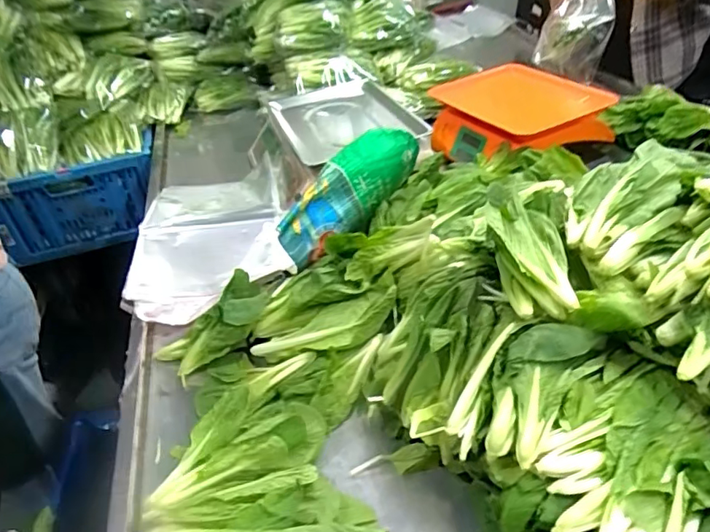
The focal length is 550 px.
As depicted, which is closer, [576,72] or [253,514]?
[253,514]

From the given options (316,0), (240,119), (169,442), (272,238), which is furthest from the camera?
(240,119)

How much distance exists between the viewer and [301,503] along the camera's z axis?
21.38 inches

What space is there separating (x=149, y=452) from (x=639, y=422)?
0.518 metres

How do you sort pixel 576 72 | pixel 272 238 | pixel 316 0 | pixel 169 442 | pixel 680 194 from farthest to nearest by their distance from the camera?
pixel 316 0 > pixel 576 72 > pixel 272 238 > pixel 169 442 > pixel 680 194

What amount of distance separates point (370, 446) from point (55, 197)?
3.468 ft

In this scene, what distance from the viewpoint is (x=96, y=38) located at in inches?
57.96

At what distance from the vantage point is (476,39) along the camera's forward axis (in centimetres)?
161.4

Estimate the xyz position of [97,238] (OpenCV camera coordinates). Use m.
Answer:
(-0.637, -0.067, 1.369)

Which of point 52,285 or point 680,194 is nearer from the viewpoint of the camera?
point 680,194

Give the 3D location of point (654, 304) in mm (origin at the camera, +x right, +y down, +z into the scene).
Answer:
(252, 32, 462)

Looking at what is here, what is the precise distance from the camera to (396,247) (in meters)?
0.694

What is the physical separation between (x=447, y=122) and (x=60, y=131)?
0.938 metres

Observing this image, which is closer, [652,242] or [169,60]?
[652,242]

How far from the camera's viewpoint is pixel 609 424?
0.457 m

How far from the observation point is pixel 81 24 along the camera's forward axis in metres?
1.405

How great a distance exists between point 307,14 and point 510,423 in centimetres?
107.7

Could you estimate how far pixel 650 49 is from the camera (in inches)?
52.62

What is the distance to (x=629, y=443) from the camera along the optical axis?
441 mm

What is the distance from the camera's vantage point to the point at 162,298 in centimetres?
84.0

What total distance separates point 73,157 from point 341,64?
669 mm

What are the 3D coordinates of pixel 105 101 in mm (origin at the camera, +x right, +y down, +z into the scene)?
(-600, -395, 1335)

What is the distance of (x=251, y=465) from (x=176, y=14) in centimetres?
138.3
